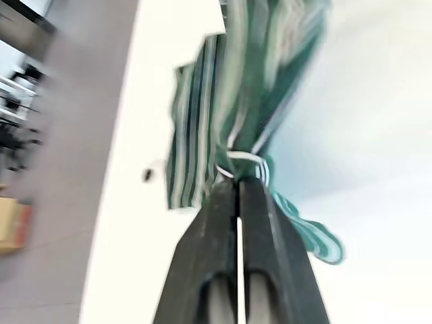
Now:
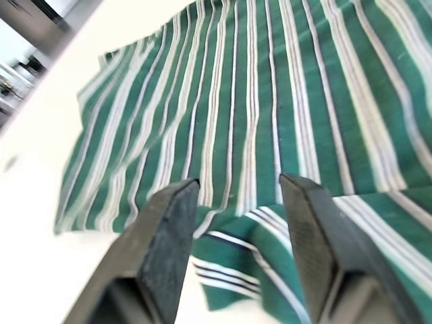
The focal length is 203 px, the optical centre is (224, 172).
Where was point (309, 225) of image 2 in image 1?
on the gripper
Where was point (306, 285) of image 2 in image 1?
on the gripper
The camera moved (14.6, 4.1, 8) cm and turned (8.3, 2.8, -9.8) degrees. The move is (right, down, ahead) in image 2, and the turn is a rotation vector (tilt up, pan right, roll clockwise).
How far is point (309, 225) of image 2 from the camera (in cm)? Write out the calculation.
Match in image 1: it moves with the camera, so can't triangulate
Depth by eye ~ 6.4 cm
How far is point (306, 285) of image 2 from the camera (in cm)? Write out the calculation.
Match in image 1: it moves with the camera, so can't triangulate
Depth by eye ~ 6.8 cm
